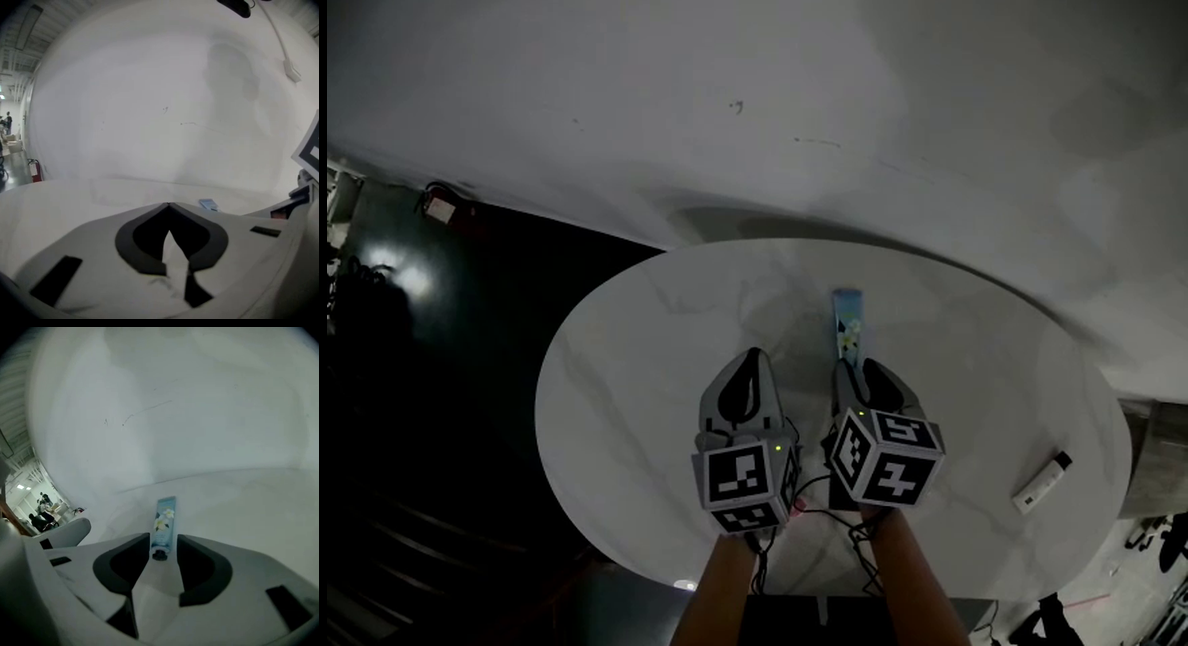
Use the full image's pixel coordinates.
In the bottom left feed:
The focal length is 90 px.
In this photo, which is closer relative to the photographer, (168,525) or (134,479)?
(168,525)

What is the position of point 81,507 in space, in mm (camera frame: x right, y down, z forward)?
(-1122, 307, 1113)

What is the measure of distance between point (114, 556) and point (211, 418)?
0.742 ft

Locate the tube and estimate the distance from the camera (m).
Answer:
(164, 521), 0.125 m

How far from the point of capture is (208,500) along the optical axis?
5.40 inches

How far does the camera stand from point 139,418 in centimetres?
18.2

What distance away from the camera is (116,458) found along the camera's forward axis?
0.930 ft

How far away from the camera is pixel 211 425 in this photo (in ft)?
0.459

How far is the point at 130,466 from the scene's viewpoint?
0.922ft

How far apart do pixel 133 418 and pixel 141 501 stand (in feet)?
0.635

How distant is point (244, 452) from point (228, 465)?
42 mm

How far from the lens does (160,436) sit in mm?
191

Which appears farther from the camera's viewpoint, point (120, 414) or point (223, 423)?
point (120, 414)

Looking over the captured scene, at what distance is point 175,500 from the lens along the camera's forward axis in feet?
0.542

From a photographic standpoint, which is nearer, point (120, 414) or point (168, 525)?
point (168, 525)

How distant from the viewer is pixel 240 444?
0.438ft

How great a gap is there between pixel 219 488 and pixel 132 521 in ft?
0.558

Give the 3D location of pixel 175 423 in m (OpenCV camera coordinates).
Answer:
(0.031, -0.125, 0.164)
